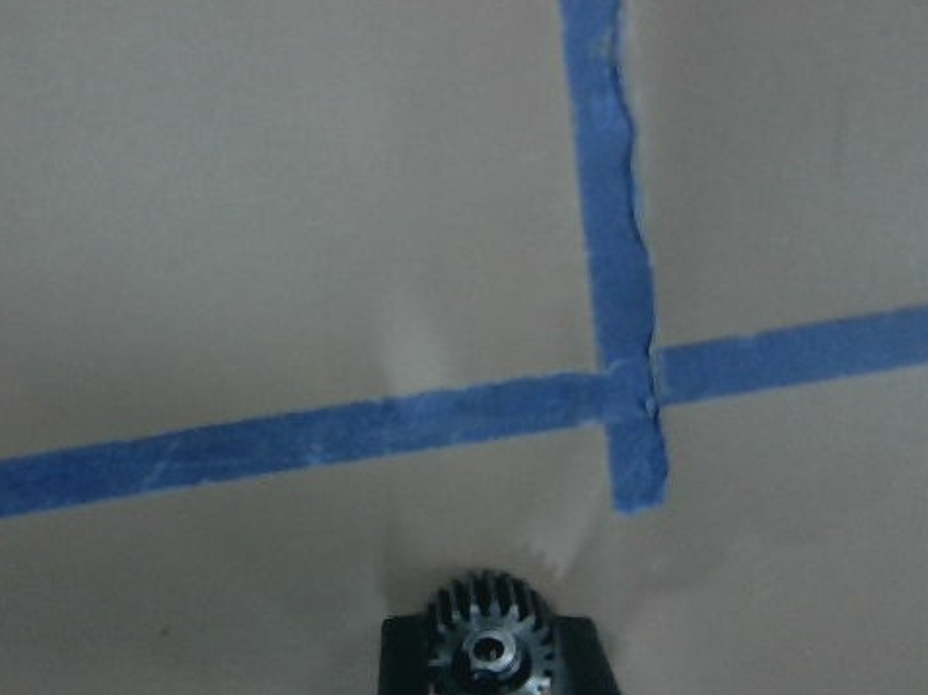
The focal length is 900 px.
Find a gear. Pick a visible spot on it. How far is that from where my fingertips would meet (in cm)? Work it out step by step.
Where the fingertips would meet: at (487, 673), depth ≈ 16.0 cm
Gear: at (493, 637), depth ≈ 14.9 cm
Ahead = object depth - fingertip depth = 14.9 - 16.0 = -1.1 cm
Right of the fingertips ≈ 0.0 cm
Down from the fingertips ≈ -1.0 cm
Total distance = sqrt(ahead^2 + right^2 + down^2) = sqrt((-1.1)^2 + 0.0^2 + (-1.0)^2) = 1.5 cm
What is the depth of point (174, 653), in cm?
15.7
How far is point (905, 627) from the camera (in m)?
0.160
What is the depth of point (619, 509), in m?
0.152
